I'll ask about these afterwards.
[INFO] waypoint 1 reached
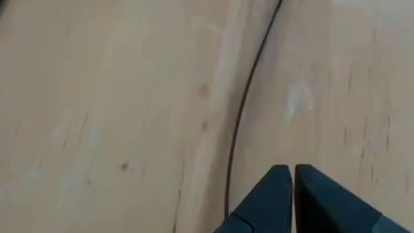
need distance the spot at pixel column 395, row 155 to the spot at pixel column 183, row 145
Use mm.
Around 88 millimeters.
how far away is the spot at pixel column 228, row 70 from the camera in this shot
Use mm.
Around 174 millimeters.
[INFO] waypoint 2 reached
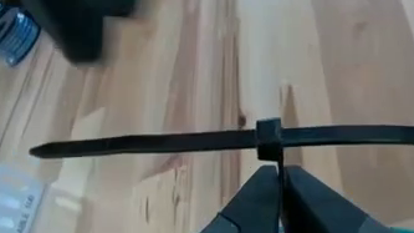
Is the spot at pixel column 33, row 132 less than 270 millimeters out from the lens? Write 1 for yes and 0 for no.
0
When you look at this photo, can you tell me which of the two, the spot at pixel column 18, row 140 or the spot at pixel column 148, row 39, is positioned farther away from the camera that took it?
The spot at pixel column 18, row 140.
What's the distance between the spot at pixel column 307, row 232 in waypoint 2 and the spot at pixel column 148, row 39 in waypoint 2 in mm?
Around 286 millimeters.
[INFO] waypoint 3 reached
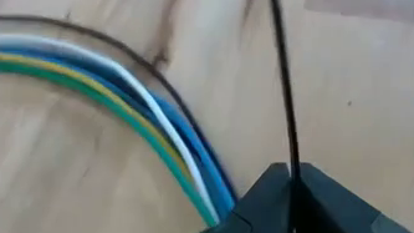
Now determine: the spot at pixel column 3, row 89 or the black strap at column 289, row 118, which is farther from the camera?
The spot at pixel column 3, row 89.
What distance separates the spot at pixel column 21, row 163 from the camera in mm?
Around 155 millimeters.
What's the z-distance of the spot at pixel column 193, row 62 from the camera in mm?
Around 164 millimeters.
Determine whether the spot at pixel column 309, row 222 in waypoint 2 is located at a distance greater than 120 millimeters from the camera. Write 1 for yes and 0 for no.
0
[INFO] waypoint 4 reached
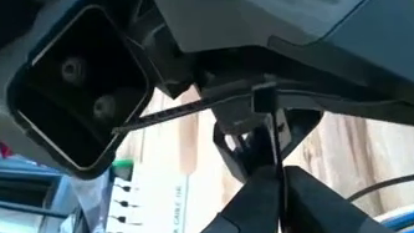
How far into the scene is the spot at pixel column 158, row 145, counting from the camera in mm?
Around 451 millimeters.
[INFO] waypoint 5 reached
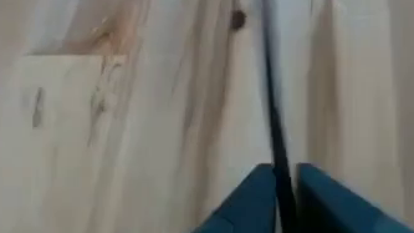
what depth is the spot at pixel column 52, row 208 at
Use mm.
Around 131 millimeters.
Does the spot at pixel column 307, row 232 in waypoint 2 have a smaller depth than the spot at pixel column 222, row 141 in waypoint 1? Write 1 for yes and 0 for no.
1
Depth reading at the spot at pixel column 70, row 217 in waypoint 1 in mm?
Around 144 millimeters.
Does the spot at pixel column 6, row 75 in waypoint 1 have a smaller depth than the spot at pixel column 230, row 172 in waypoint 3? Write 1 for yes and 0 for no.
0
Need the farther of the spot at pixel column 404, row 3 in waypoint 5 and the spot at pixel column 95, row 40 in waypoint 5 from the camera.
The spot at pixel column 95, row 40 in waypoint 5.
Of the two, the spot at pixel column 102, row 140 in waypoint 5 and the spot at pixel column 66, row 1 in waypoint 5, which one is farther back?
The spot at pixel column 66, row 1 in waypoint 5.
